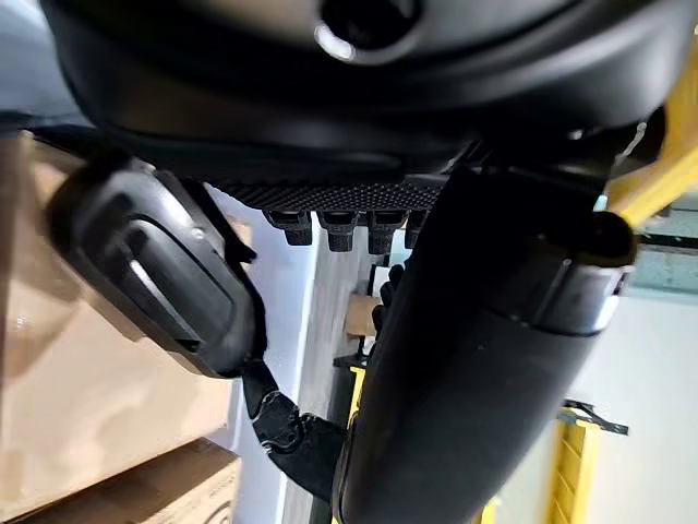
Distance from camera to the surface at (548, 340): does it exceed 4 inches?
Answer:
no
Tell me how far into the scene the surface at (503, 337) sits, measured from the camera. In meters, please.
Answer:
0.067 meters
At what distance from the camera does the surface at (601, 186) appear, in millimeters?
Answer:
56 millimeters
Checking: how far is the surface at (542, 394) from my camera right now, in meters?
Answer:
0.070 meters
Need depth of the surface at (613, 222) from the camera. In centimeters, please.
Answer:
5.8 centimeters
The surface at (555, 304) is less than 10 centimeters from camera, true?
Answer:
yes
